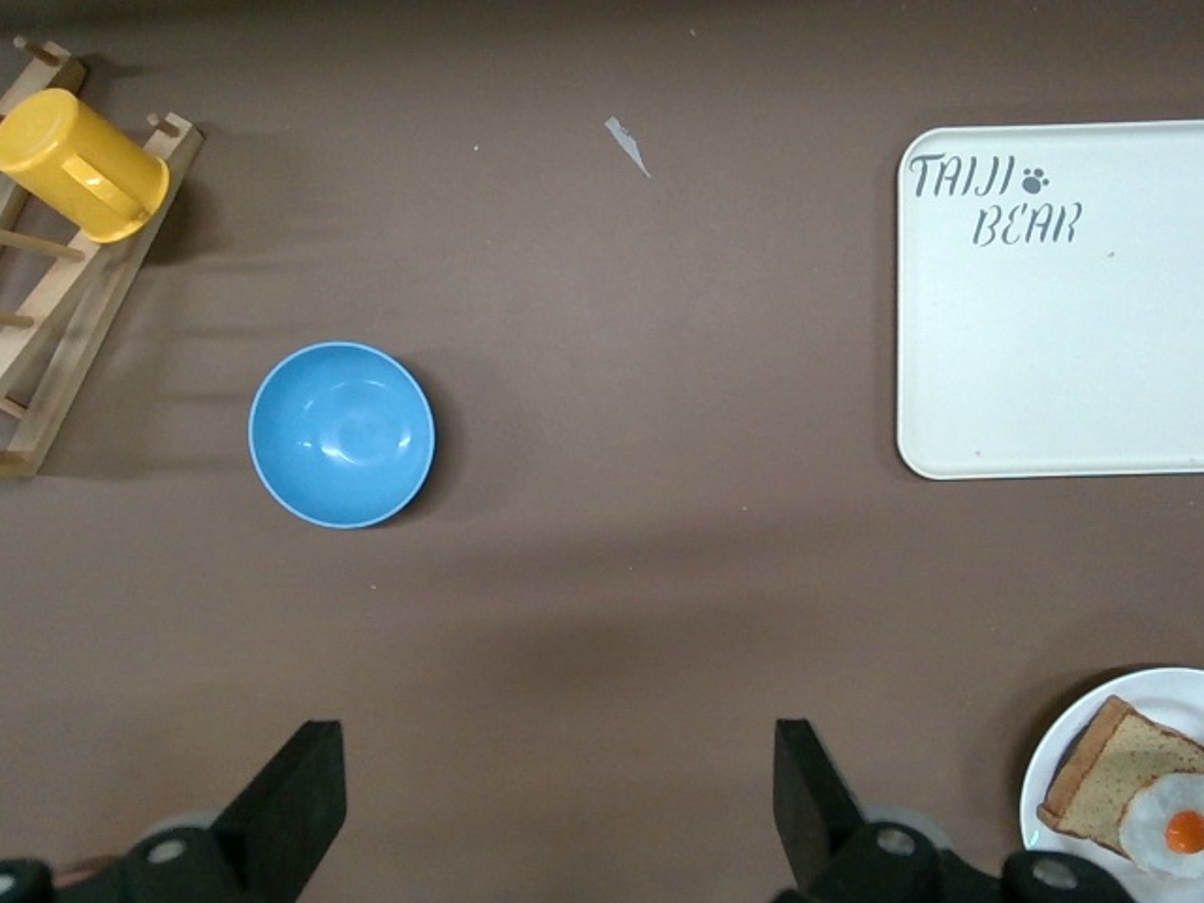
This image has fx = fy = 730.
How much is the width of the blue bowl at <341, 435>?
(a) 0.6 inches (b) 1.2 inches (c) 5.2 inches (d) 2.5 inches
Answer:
c
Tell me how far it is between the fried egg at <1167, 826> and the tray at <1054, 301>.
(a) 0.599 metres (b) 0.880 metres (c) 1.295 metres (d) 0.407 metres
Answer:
d
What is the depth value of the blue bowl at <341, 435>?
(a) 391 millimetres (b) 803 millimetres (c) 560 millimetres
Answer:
c
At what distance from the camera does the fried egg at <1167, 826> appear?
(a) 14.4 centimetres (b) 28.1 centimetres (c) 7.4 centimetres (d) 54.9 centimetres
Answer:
d
